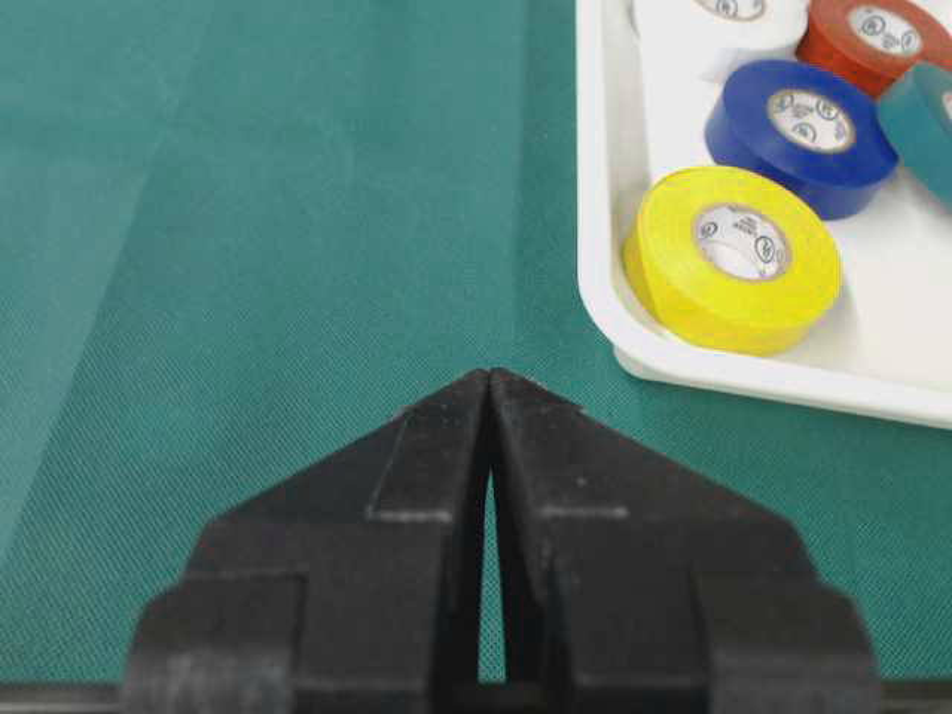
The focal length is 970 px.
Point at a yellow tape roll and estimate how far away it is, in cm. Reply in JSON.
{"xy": [734, 259], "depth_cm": 30.9}
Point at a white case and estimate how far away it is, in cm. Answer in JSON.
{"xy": [625, 320], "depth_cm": 26.8}
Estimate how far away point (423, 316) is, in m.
0.300
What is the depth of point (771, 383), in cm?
27.1
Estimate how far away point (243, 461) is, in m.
0.263
